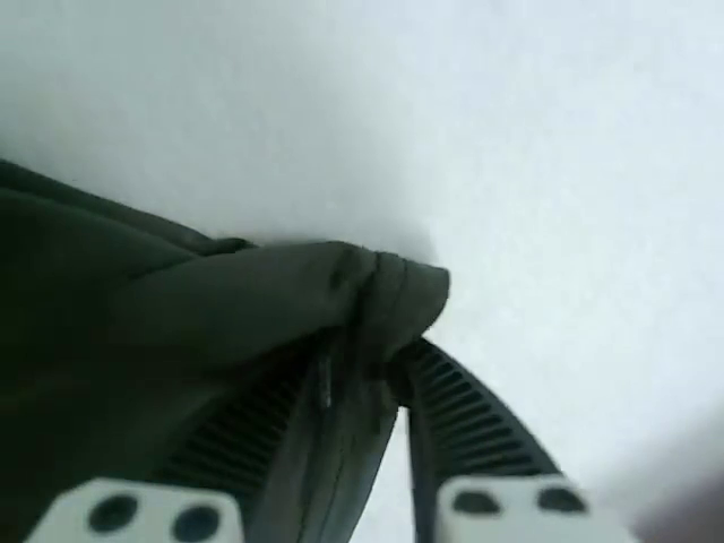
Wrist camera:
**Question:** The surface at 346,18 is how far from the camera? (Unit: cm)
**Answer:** 11.0 centimeters

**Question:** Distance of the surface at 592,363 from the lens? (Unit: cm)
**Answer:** 13.9 centimeters

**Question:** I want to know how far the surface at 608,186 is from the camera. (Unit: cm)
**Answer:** 12.2 centimeters

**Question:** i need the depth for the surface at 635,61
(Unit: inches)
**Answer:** 4.4 inches

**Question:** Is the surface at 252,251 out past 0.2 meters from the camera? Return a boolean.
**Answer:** false

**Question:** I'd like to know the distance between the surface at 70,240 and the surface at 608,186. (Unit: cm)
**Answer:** 12.8 centimeters

